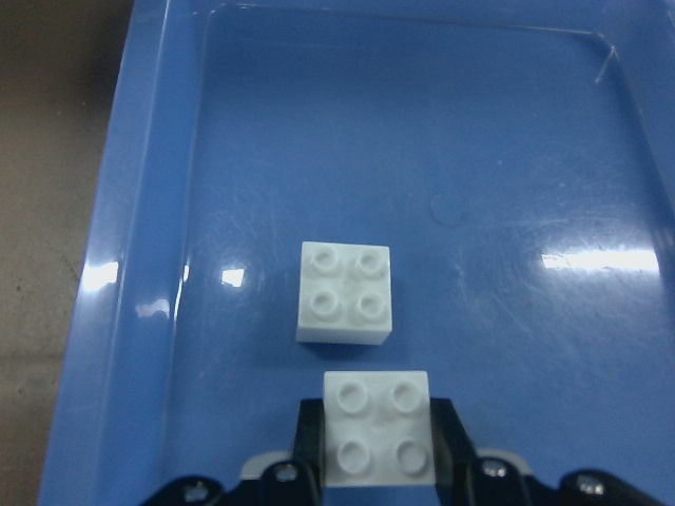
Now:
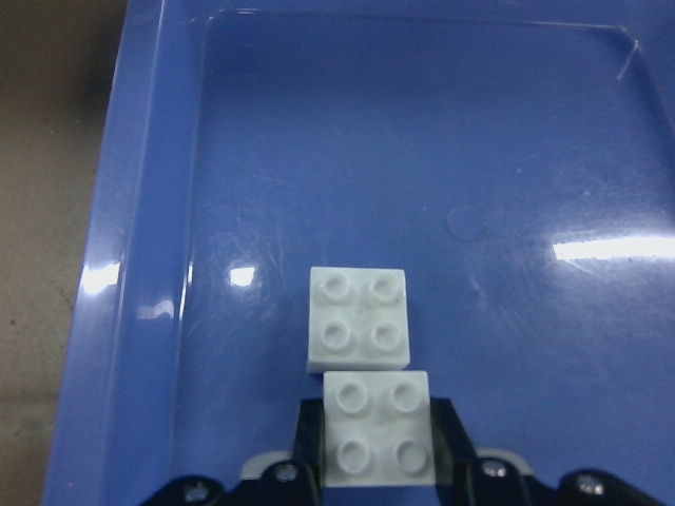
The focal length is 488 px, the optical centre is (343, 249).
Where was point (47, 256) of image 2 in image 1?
[53, 228]
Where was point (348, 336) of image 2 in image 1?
[335, 305]
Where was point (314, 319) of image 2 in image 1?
[304, 289]
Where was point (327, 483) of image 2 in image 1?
on the gripper
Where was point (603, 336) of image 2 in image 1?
[573, 316]
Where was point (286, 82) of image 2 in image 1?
[283, 74]
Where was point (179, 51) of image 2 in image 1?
[183, 41]
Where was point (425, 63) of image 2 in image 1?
[414, 61]
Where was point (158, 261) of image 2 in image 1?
[159, 234]
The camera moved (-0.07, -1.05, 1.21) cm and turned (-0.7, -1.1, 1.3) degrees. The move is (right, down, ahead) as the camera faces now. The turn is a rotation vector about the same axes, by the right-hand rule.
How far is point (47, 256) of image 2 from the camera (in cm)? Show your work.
Match in image 1: (53, 228)
Lens distortion: small
With the camera's turn undone = (53, 228) rotated by (0.7, 1.1, -1.3) degrees = (65, 229)
Parallax in y = 229 − 256 = -27 px
Pixels from centre = 229 − 249 = -20 px
Depth = (focal length × move down − pixels from centre × move ahead) / parallax = (488 × (-1.05) − (-20) × 1.21) / (-27) = (-512.4 − (-24.2)) / (-27) = -488.2 / (-27) = 18.1 cm
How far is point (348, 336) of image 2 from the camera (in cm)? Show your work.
Match in image 1: (335, 305)
Lens distortion: small
With the camera's turn undone = (335, 305) rotated by (0.7, 1.1, -1.3) degrees = (346, 299)
Parallax in y = 299 − 336 = -37 px
Pixels from centre = 299 − 249 = 50 px
Depth = (focal length × move down − pixels from centre × move ahead) / parallax = (488 × (-1.05) − 50 × 1.21) / (-37) = (-512.4 − 60.5) / (-37) = -572.9 / (-37) = 15.5 cm
